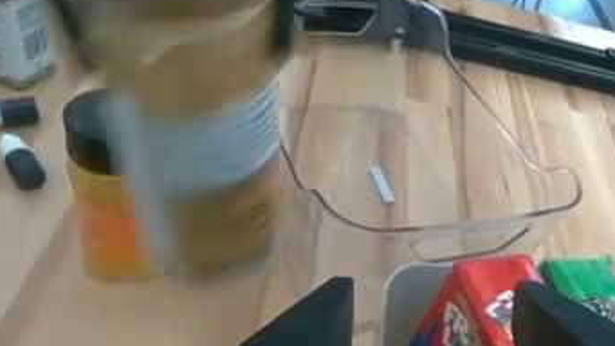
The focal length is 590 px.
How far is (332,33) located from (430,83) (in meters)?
0.122

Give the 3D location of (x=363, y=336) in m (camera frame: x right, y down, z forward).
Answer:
(0.036, 0.103, 0.363)

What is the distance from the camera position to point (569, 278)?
249 millimetres

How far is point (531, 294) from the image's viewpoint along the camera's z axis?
9.1 centimetres

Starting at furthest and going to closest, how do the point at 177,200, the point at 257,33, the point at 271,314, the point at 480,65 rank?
the point at 480,65 → the point at 271,314 → the point at 177,200 → the point at 257,33

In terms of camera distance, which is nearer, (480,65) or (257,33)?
(257,33)

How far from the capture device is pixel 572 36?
739mm

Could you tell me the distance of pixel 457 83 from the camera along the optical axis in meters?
0.612

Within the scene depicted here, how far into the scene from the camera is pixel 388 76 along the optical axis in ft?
1.964

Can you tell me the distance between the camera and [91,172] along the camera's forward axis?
0.314 metres

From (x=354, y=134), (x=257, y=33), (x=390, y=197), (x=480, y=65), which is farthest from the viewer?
(x=480, y=65)

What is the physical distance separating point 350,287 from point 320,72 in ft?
1.632

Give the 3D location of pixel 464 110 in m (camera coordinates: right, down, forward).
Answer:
(0.158, -0.062, 0.576)

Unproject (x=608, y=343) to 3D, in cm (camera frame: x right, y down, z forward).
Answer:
(4.0, 2.3, 7.2)

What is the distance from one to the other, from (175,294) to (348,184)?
0.535ft

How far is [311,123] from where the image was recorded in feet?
1.706

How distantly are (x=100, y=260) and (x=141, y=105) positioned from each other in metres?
0.198

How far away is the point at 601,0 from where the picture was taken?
318.3 centimetres

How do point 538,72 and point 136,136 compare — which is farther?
point 538,72

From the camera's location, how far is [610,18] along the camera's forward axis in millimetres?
3005

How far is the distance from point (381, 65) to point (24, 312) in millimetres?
401

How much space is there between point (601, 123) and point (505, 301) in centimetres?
45.0
